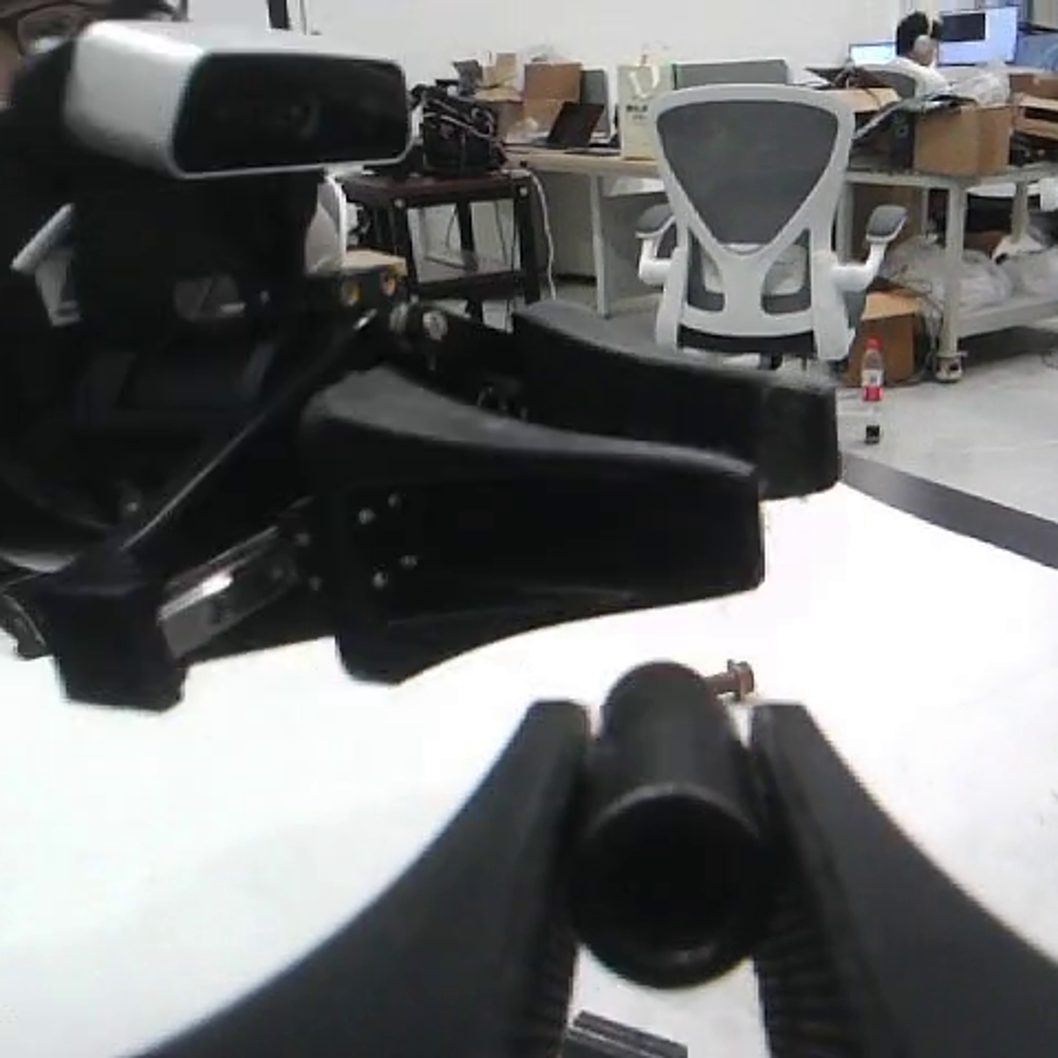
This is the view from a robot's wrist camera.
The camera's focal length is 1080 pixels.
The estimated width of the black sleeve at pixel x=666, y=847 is 0.016 m.
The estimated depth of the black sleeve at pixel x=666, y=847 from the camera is 0.093 m.
